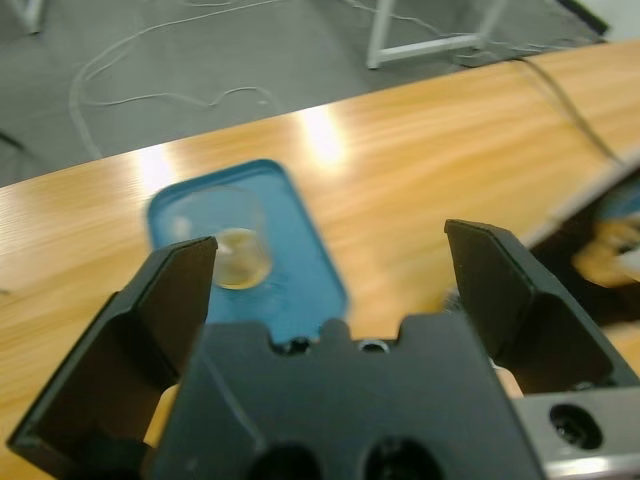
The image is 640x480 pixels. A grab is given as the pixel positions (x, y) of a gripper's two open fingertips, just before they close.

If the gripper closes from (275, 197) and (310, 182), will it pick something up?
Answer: Yes

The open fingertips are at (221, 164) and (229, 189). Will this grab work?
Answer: Yes

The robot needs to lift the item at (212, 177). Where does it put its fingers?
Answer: [[234, 160], [243, 185]]

